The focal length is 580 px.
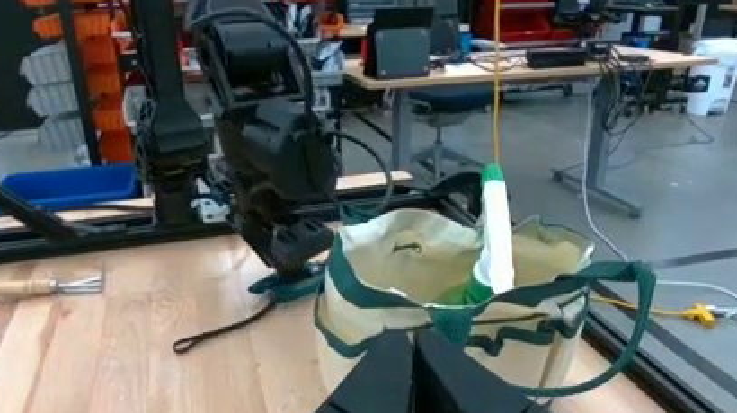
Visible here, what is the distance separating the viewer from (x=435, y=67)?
2.554 meters

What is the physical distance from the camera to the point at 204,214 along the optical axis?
30.81 inches

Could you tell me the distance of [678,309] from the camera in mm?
2167

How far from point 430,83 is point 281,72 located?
1917 mm

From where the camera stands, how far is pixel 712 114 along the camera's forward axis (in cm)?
490.3

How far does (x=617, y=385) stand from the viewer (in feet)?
1.593

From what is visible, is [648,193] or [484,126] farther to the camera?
[484,126]

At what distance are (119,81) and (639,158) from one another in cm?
317.3

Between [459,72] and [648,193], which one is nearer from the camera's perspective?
[459,72]

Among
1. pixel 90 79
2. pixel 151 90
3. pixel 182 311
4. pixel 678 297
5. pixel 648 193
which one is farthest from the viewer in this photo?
pixel 648 193

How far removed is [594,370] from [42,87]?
2.703 meters

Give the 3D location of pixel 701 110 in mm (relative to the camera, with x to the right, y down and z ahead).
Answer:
(2690, -768, 4811)

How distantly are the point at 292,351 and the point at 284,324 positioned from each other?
4.8 centimetres

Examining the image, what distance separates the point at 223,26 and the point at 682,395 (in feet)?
1.596

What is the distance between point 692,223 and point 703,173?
84.9cm

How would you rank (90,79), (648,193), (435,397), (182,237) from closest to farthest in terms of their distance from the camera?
(435,397) < (182,237) < (90,79) < (648,193)

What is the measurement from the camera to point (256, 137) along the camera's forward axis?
508 mm

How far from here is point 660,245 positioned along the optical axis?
2.695 metres

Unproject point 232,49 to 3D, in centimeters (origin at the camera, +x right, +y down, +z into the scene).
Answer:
(-11.6, -13.3, 50.1)

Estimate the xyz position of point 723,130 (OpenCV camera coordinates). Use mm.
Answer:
(2676, -568, 4486)

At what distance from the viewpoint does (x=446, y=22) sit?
2.768m

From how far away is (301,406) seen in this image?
0.458 meters

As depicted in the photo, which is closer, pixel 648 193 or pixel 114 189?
pixel 114 189
